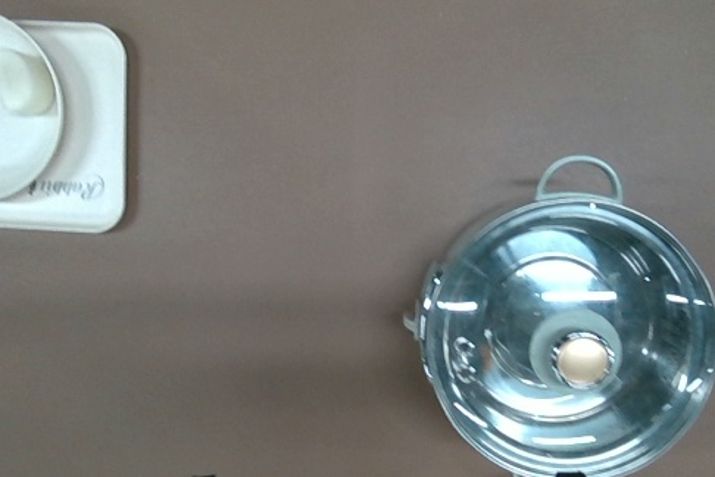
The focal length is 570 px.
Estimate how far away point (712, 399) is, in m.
0.601
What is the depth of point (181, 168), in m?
0.615
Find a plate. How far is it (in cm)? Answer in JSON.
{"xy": [2, 145], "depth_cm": 62.2}
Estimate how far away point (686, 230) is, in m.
0.586
